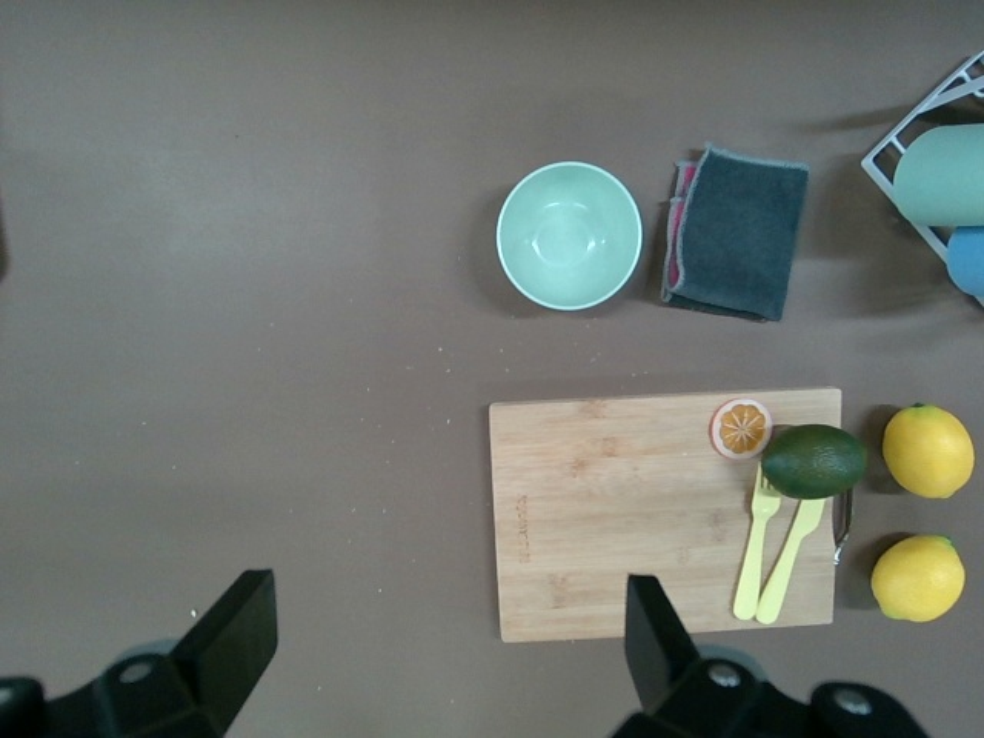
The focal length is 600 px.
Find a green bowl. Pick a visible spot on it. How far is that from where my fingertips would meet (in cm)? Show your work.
Where the fingertips would meet: pixel (456, 588), depth ≈ 16.4 cm
Green bowl: pixel (569, 237), depth ≈ 52.9 cm
Forward = object depth - fingertip depth = 52.9 - 16.4 = 36.5 cm
Right of the fingertips ≈ 7.6 cm
Down from the fingertips ≈ -17.9 cm
Total distance = √(forward² + right² + down²) = √(36.5² + 7.6² + (-17.9)²) = 41.4 cm
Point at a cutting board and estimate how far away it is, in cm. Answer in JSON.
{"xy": [612, 488], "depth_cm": 55.9}
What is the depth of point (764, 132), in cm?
53.0
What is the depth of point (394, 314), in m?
0.550
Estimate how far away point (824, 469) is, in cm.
49.6
